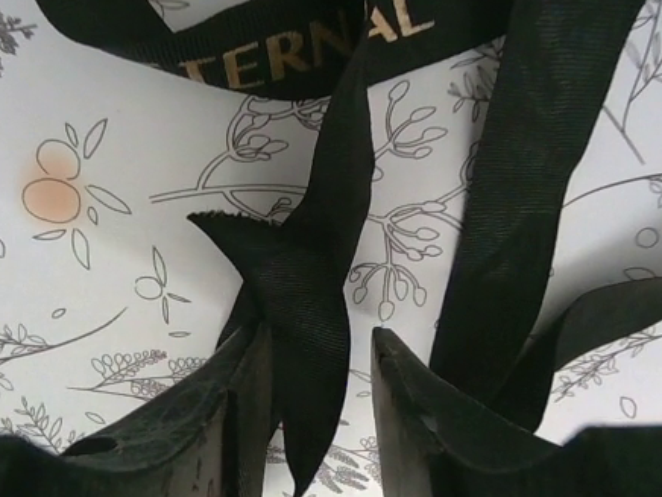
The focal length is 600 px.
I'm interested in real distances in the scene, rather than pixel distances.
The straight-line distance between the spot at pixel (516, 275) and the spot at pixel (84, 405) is 4.7 in.
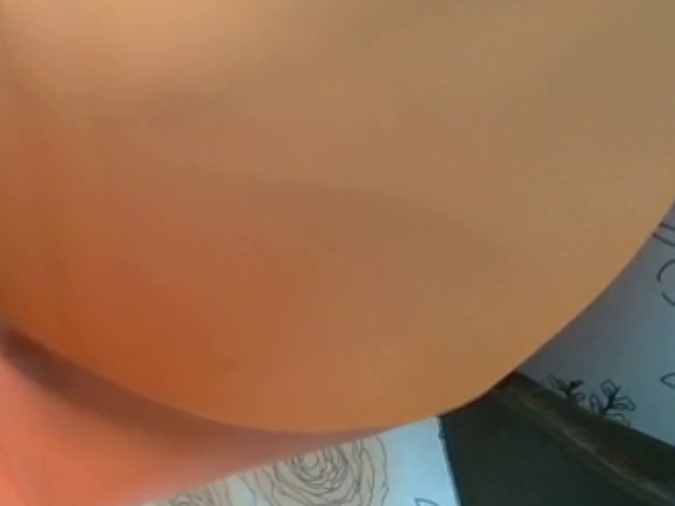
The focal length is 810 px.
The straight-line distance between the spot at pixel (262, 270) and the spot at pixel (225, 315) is 0.6 in.
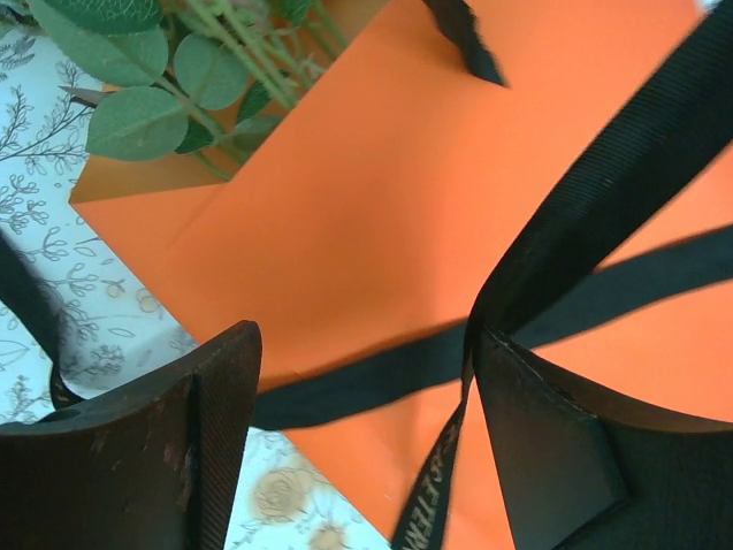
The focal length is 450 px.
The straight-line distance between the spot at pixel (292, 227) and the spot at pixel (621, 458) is 5.7 in.
